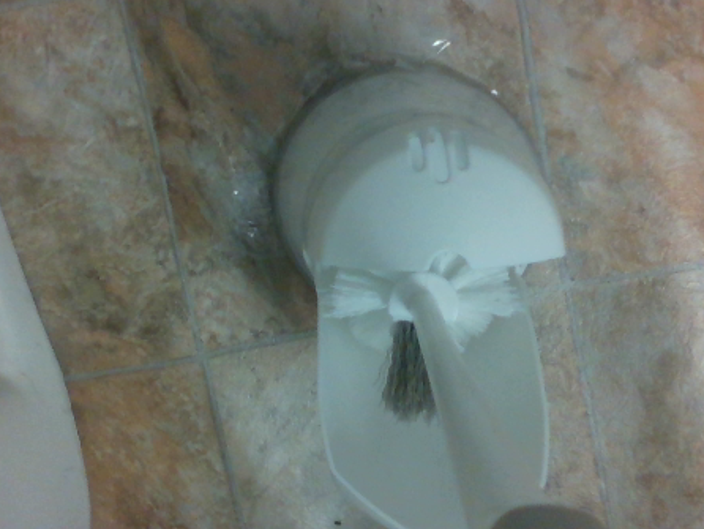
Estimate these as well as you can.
The distance between the lens and the point at column 116, row 379 is four hundred eighty-nine millimetres.
The straight-line distance between the point at column 687, row 297 and the point at column 199, row 135 is two hundred fifty-one millimetres.
The point at column 199, row 135 sits four hundred sixty-two millimetres from the camera.
